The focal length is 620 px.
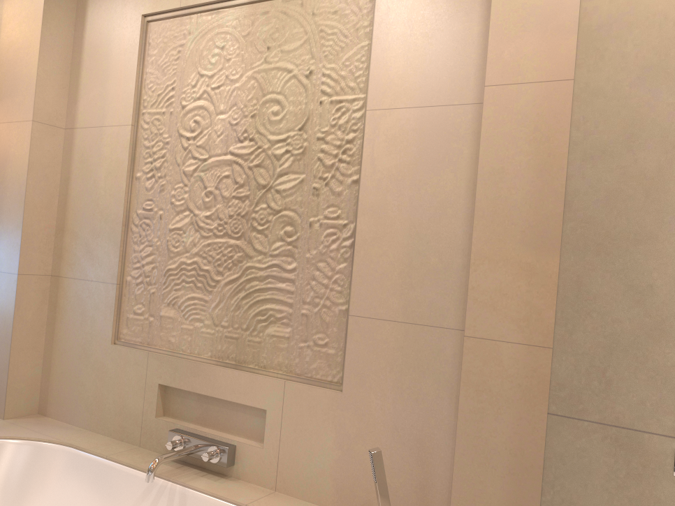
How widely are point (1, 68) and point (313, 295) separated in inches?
71.7

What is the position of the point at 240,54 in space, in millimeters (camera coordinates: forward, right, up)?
(2241, -350, 718)

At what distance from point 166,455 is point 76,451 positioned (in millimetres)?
496

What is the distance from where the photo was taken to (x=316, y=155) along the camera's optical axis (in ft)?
6.72

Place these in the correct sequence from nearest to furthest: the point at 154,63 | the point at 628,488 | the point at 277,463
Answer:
the point at 628,488 < the point at 277,463 < the point at 154,63

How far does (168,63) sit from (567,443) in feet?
7.15

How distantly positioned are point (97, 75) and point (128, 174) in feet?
1.58

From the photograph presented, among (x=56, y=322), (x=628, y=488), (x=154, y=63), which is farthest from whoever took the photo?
(x=56, y=322)

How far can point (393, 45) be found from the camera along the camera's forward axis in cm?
189

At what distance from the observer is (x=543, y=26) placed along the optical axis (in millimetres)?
1513

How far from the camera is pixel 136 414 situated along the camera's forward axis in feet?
7.76

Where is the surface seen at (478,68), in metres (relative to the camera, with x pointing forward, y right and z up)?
(1.75, 0.40, 0.52)

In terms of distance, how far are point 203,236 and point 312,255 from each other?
0.49 metres

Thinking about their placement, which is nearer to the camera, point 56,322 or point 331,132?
point 331,132

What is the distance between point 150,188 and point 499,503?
5.58ft

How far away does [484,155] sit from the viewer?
157 cm

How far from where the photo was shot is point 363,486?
1855mm

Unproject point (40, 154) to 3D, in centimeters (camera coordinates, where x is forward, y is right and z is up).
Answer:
(261, -125, 41)

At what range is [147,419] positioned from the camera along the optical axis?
2.33 meters

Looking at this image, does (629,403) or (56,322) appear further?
(56,322)

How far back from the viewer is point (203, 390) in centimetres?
220

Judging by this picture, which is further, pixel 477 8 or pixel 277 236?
pixel 277 236

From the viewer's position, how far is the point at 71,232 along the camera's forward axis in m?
2.63
